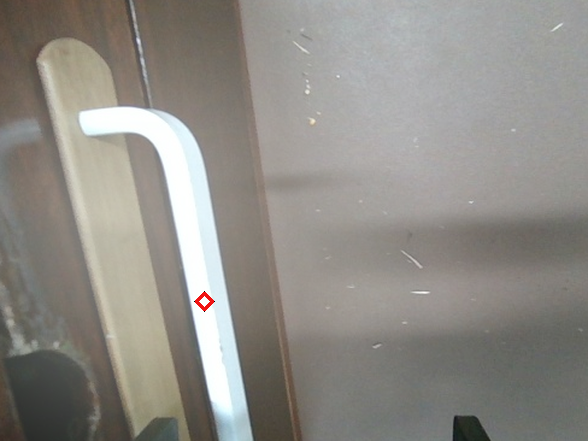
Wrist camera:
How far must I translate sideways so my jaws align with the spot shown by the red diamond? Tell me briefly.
Looks like 1.4 inches to the left.
